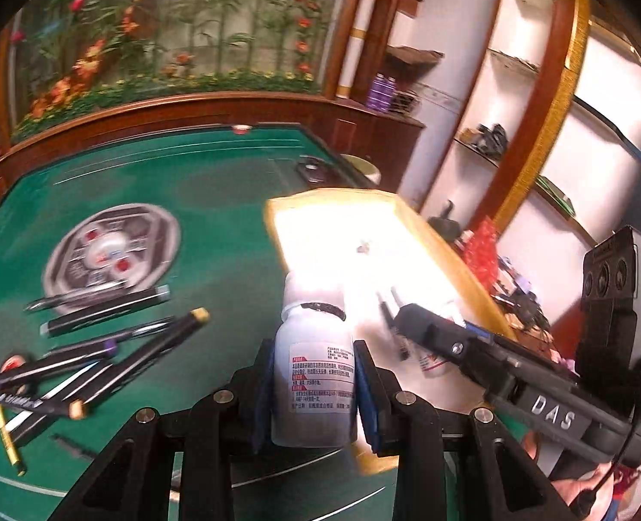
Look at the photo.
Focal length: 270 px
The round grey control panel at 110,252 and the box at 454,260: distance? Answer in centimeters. That's roughly 40 cm.
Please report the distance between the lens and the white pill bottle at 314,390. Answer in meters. About 0.09 m.
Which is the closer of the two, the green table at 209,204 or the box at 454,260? Pretty sure it's the box.
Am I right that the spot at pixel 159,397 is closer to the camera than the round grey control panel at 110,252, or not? yep
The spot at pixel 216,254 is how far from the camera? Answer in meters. Roughly 0.27 m from the viewpoint.
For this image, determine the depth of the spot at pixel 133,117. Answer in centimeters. Maybe 84 cm.
